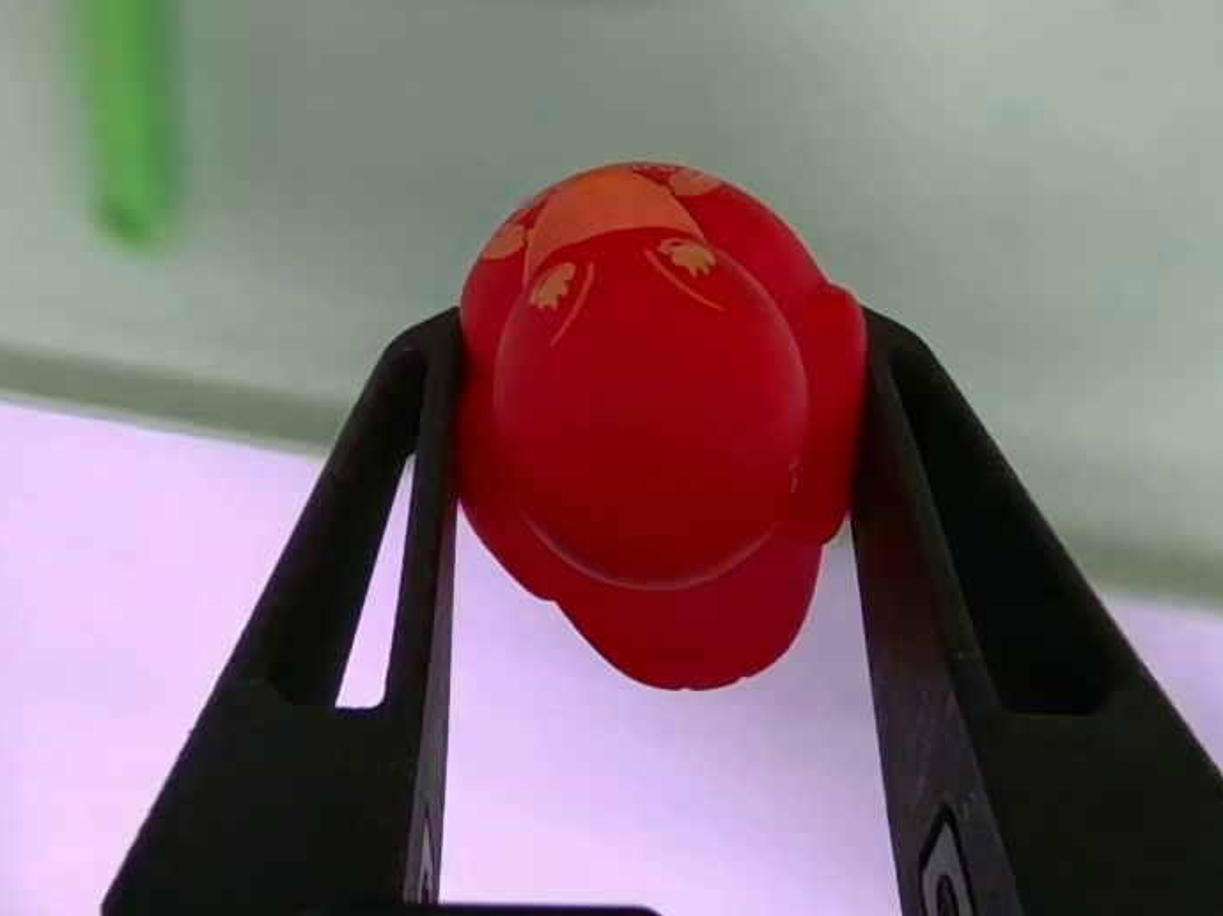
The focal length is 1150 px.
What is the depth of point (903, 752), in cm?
8.7
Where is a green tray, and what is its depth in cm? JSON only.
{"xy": [1191, 107], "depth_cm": 17.7}
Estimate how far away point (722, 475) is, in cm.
9.3
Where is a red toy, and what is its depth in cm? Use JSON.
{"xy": [663, 333], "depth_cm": 9.2}
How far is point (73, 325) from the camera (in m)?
0.225
